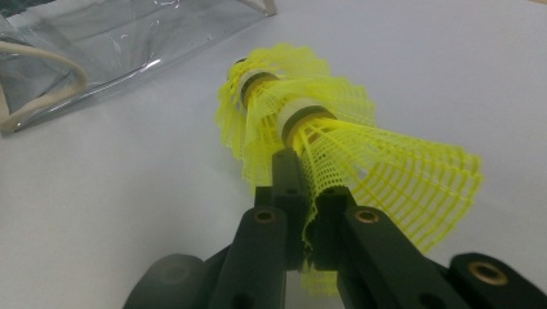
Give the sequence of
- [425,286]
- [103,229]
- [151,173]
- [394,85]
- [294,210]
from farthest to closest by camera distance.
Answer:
1. [394,85]
2. [151,173]
3. [103,229]
4. [294,210]
5. [425,286]

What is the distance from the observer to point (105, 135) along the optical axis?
0.191m

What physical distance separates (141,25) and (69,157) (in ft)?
0.577

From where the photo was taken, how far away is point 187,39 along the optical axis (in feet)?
0.854

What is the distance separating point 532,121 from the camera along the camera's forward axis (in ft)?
0.513

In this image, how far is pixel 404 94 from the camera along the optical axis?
182 mm

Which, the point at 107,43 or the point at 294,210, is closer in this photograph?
the point at 294,210

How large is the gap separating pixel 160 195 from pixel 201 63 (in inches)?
4.92

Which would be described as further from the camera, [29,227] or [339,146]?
[29,227]

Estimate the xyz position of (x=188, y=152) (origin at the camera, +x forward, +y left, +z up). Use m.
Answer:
(0.172, 0.052, 0.001)

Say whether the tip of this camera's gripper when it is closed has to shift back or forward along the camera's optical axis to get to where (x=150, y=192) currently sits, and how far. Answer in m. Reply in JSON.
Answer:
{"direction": "forward", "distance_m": 0.045}

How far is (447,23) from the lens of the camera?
0.227 meters

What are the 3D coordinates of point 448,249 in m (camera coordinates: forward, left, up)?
(0.102, -0.064, -0.035)

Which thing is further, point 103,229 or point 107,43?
point 107,43

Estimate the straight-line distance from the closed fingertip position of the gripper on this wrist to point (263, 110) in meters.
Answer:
0.028

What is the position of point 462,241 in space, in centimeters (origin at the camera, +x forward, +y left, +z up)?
(11.4, -7.7, -3.6)

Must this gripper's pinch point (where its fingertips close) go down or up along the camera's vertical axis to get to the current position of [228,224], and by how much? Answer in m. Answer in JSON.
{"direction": "down", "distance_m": 0.029}

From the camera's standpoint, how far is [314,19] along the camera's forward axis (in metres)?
0.257

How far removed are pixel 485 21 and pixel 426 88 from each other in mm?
101

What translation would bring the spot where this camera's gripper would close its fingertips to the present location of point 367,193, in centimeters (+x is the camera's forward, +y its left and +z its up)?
(0.7, -3.1, -1.0)

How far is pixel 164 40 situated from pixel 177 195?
0.178m

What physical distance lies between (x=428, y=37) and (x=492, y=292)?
22.1 cm

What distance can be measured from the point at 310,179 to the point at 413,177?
0.050 metres

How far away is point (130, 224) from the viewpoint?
5.73 inches

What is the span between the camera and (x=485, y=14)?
0.228 metres

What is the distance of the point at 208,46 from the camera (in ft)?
0.813

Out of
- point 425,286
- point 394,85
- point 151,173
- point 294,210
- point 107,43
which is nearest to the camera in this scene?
point 425,286
